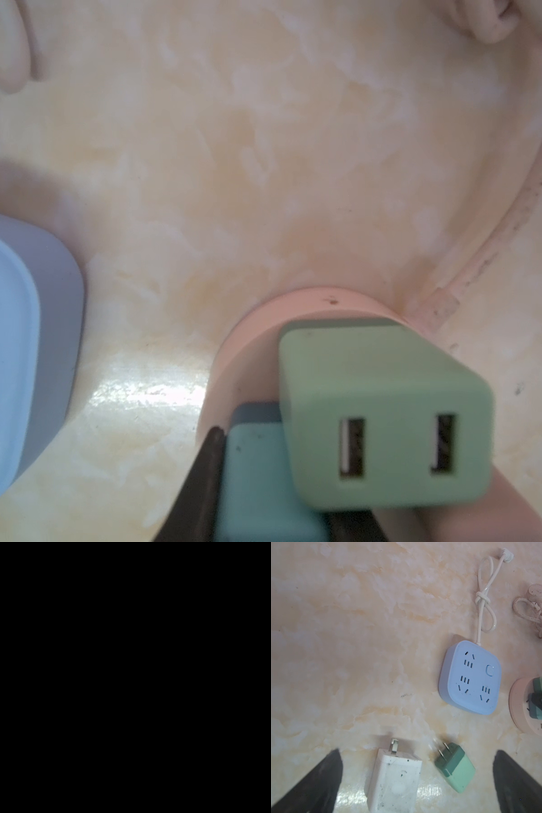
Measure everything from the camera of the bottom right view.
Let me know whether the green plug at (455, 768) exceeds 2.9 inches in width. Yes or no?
No.
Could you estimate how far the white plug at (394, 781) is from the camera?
7.9 inches.
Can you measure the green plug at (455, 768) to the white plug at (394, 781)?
3.4 inches.
